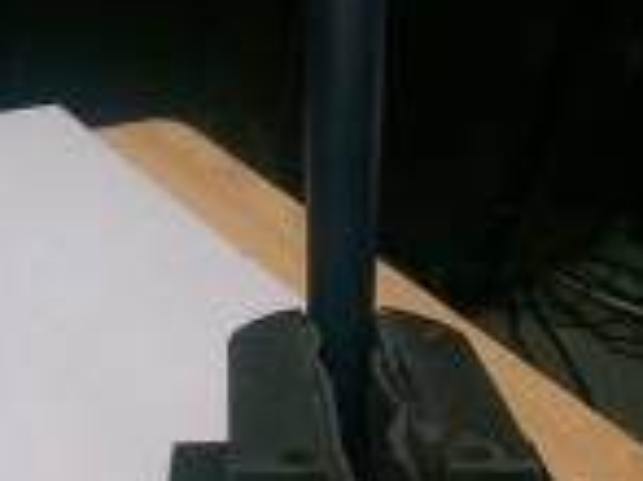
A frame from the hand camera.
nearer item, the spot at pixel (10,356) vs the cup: Not in the image.
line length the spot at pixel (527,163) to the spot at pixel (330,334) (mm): 1539
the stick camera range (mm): 106
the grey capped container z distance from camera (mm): Not found.
